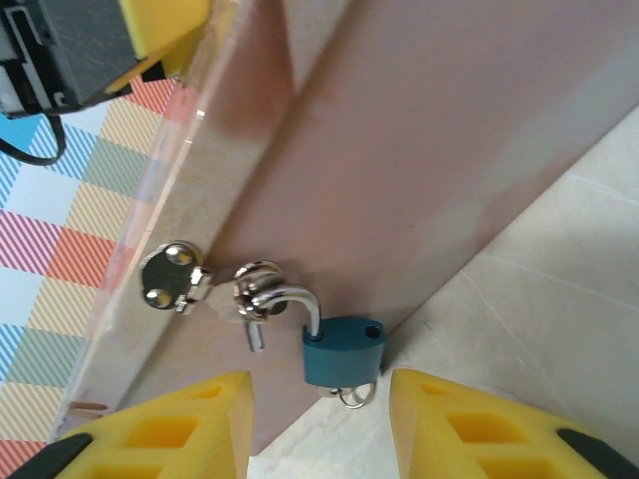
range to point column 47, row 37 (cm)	15.8
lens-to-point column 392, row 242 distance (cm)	9.6
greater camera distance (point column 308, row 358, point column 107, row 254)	point column 107, row 254
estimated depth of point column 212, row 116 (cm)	6.2
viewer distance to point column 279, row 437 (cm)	17.2
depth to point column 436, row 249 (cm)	10.5
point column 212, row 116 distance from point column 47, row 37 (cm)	14.8
